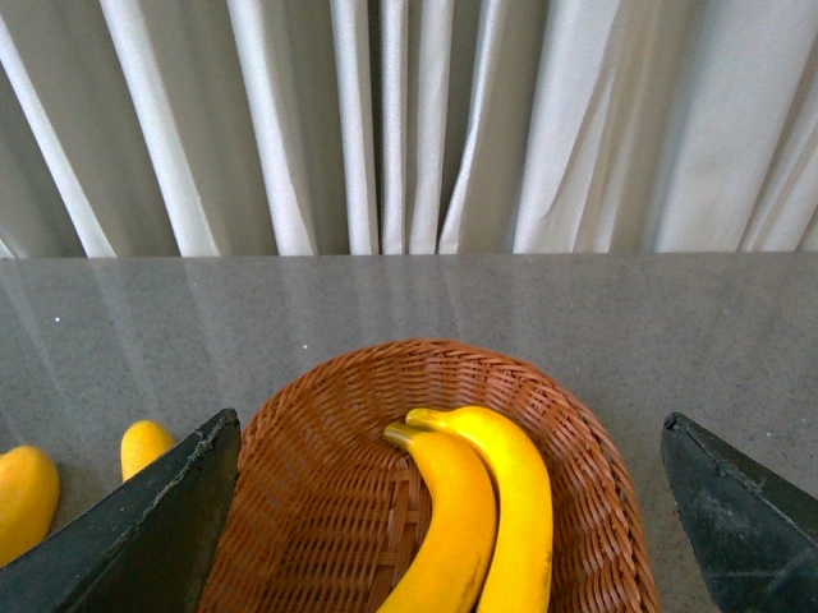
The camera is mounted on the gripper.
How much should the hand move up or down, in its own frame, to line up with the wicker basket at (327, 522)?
21.4 centimetres down
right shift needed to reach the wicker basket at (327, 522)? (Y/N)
N
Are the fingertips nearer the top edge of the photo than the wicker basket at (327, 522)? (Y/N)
Y
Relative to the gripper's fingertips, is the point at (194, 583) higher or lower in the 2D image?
lower
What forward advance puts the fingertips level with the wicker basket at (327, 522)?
14.0 centimetres
